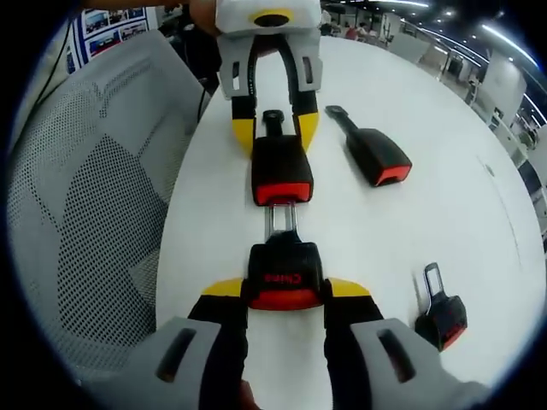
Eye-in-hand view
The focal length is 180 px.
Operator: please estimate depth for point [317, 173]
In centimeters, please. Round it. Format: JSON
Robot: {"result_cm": 19}
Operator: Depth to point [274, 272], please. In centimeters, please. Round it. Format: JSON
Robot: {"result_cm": 11}
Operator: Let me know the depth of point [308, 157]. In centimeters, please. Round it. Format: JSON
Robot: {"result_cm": 20}
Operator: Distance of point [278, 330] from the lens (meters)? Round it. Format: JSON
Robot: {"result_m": 0.11}
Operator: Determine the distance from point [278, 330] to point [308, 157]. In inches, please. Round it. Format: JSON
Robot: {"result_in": 7}
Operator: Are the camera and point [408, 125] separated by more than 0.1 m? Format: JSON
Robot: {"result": true}
